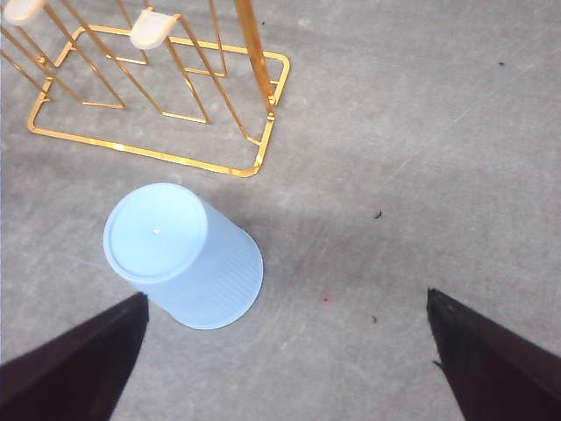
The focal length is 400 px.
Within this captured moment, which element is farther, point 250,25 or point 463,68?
point 463,68

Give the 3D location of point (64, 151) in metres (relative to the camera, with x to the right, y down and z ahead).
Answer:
(-0.204, -0.053, 0.364)

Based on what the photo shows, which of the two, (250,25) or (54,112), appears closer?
(250,25)

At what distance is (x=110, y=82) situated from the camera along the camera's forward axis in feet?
1.269

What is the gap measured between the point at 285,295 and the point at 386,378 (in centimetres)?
9.0

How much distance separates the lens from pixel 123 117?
0.371m

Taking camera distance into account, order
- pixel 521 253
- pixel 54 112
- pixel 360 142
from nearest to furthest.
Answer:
pixel 521 253 < pixel 360 142 < pixel 54 112

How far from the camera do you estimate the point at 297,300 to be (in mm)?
298

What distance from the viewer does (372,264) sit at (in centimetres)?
30.3

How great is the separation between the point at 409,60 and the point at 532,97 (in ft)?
0.358

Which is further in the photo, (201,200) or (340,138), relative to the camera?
(340,138)

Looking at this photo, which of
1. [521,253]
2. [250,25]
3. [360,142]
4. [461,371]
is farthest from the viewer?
[360,142]

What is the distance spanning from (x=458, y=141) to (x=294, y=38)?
0.185 m

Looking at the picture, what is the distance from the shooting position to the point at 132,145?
0.360 metres

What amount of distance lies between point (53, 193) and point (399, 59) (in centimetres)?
33.4

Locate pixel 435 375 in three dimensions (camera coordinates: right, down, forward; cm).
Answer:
(10.0, 11.3, 27.2)

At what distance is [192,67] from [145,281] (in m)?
0.253

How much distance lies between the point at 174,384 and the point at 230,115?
0.226 meters

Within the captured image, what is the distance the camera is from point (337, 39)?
38.3 cm

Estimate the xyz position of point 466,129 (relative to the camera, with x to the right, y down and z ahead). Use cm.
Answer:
(15.1, -6.7, 33.6)

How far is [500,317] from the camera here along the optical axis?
0.922 ft

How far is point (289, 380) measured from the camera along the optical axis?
27.9 cm

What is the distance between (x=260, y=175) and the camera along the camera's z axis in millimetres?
338
